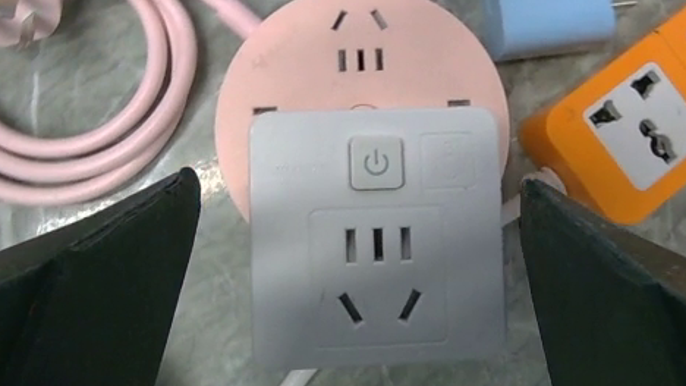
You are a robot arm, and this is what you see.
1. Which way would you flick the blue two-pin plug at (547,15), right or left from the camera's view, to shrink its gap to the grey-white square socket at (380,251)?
left
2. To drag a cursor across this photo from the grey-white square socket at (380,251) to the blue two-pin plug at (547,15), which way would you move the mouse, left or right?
right
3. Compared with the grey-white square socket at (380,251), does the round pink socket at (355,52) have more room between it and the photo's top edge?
no
